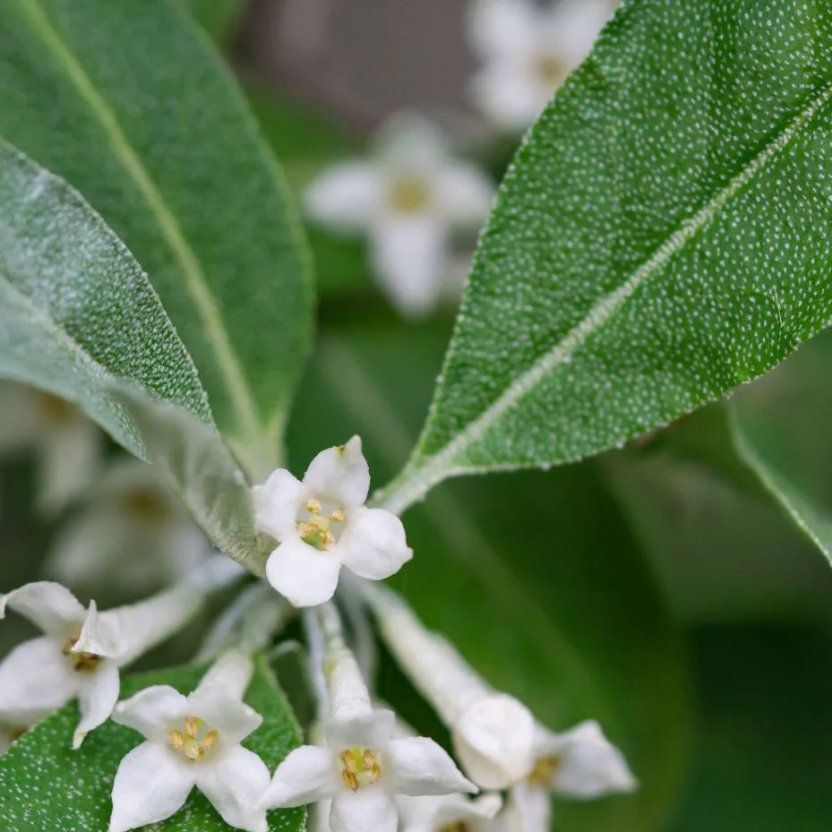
[INFO] required jaw opening for the green leaf at (524, 584): 2.0 cm
[INFO] object length the elongated flower tube at (459, 697): 1.3 cm
[INFO] the blurred white flower in background at (404, 208) span across: 1.3 cm
